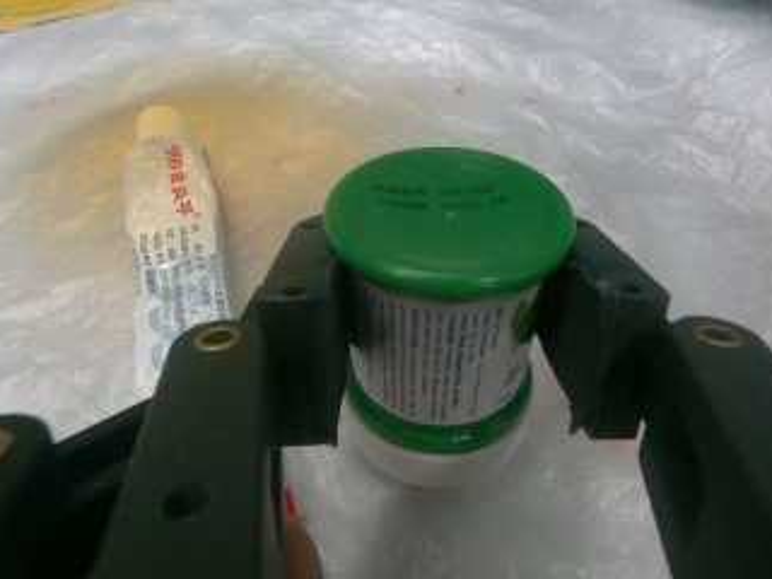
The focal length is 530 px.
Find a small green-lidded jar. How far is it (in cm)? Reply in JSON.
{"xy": [447, 302], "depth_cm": 7.8}
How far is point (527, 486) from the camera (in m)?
0.113
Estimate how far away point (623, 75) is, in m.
0.206
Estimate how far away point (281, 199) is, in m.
0.154
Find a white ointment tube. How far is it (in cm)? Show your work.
Pixel: (172, 247)
Opposite edges: (135, 250), (226, 245)
Apparent span = √((226 − 135)² + (250 − 245)²) = 91 px
Actual span ≈ 2.1 cm
Distance from the camera = focal length × actual span ÷ apparent span = 530 × 2.1 ÷ 91 = 12.2 cm
